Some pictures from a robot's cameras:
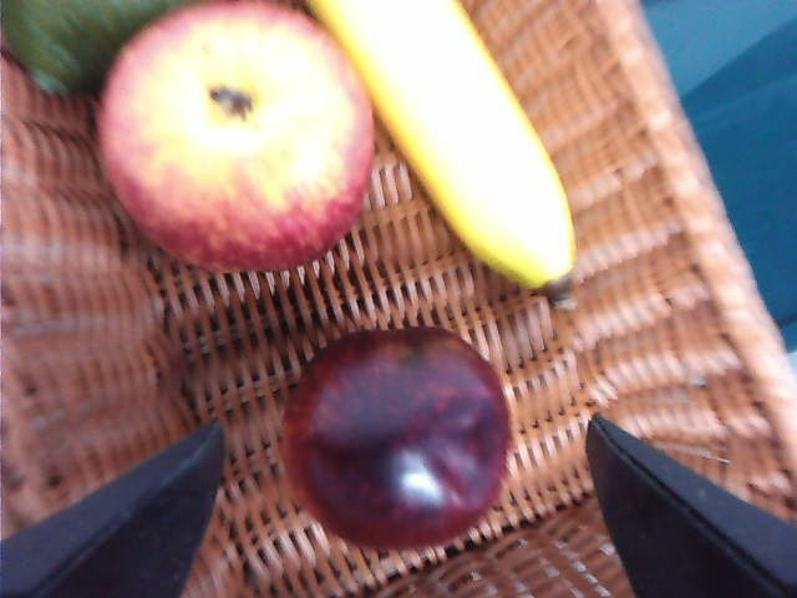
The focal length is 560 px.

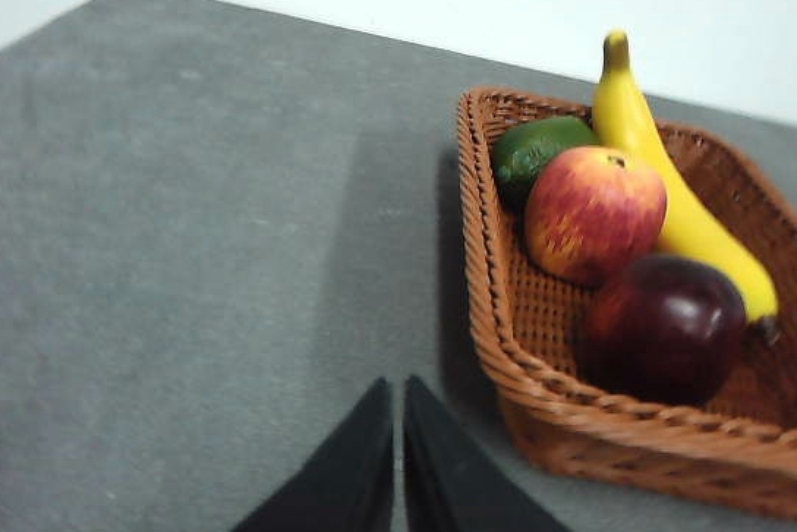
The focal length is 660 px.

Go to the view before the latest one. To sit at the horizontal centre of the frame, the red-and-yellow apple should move right.
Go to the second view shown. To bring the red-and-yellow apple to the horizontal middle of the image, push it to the left.
